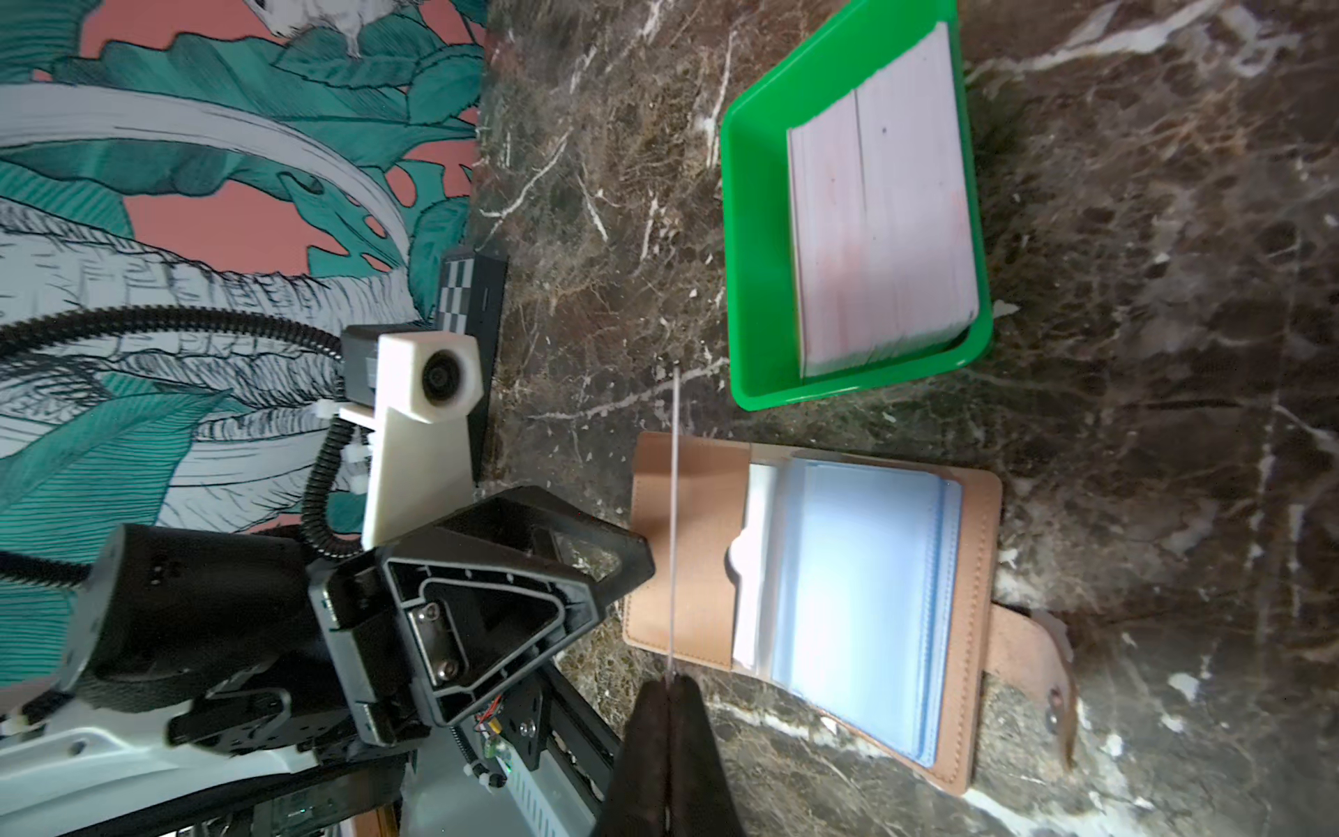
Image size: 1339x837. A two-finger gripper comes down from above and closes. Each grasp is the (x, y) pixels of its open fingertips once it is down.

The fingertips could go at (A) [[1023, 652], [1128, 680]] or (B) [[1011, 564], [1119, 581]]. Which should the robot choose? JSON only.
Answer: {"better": "A", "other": "misses"}

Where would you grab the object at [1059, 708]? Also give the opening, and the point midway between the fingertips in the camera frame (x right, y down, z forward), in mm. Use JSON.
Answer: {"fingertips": [[1021, 658], [1133, 680]], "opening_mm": 25, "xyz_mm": [121, 65, 138]}

